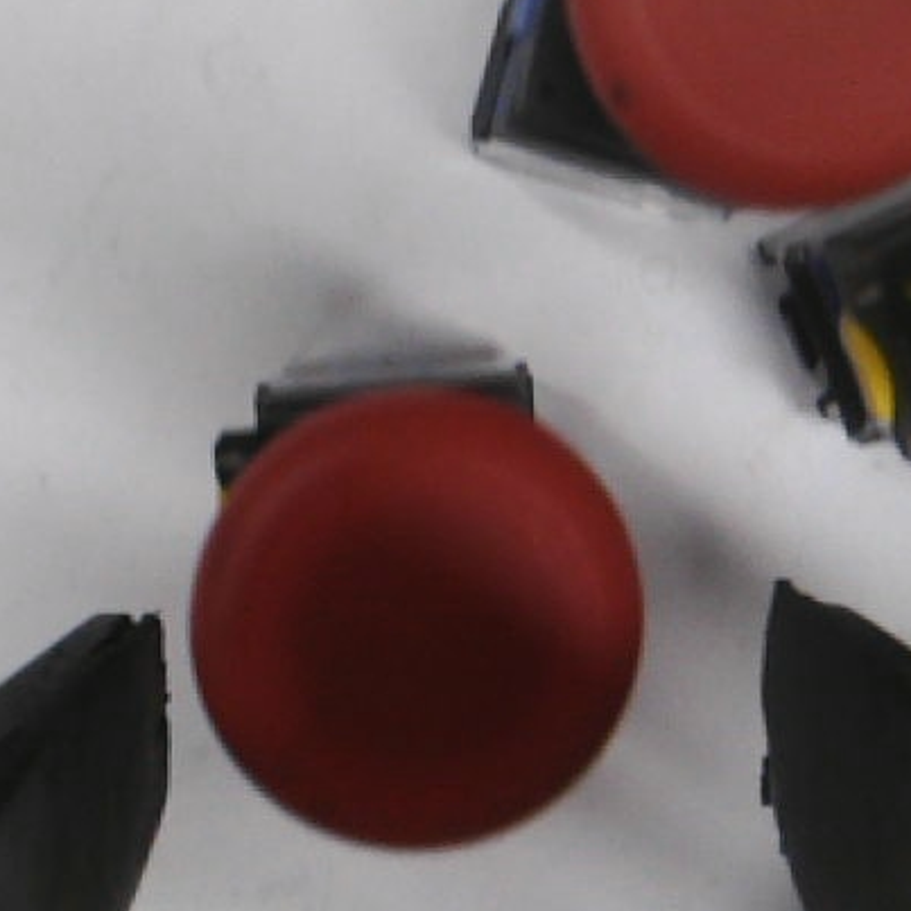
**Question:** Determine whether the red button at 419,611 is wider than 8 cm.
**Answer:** No.

